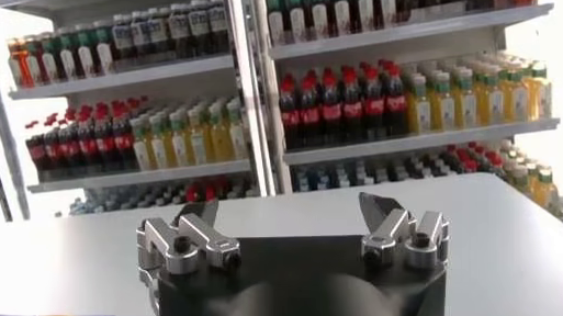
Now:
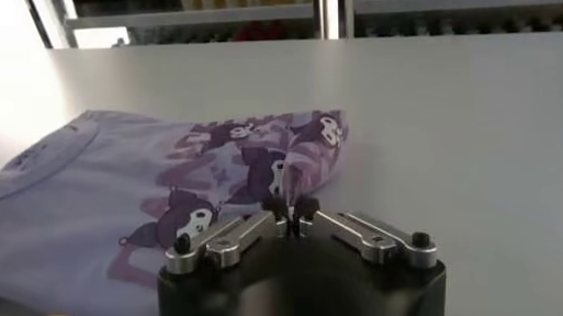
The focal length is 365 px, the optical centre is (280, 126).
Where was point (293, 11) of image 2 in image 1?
[235, 166]
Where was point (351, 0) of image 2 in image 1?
[282, 154]
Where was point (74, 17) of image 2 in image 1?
[36, 183]
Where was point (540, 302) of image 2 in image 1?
out of view
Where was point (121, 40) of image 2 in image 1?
[78, 199]
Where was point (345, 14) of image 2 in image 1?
[277, 166]
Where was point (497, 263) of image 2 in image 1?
out of view
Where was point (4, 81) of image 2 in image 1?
out of view
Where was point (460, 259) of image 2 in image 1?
out of view
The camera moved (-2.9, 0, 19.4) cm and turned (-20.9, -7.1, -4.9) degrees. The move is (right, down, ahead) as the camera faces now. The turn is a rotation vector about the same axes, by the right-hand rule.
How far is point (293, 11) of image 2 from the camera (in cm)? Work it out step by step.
Match in image 1: (235, 166)
Lens distortion: small
Without the rotation = (235, 166) rotated by (20.9, 7.1, 4.9) degrees = (283, 29)
Shift in y = 29 - 11 = 18 px
Pixels from centre = 29 - 126 = -97 px
Depth = (focal length * move down - pixels from centre * move ahead) / shift = (365 * 0 - (-97) * 19.4) / 18 = (0 - (-1881.8)) / 18 = 1881.8 / 18 = 104.5 cm
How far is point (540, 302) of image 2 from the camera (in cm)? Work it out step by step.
Match in image 1: out of view, so can't triangulate
Depth: about 17.7 cm
